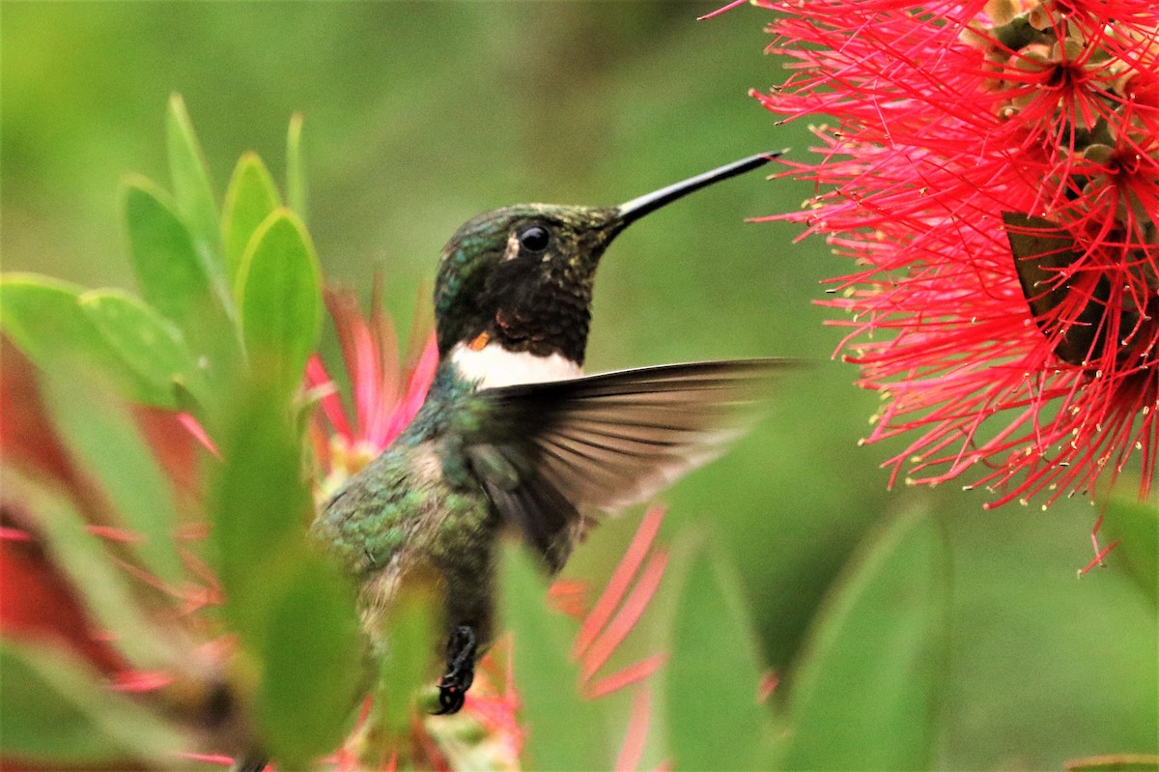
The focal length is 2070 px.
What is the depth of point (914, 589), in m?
0.16
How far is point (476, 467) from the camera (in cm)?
20.1
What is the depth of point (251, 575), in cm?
12.6
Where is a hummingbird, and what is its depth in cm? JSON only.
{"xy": [523, 422], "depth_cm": 19.8}
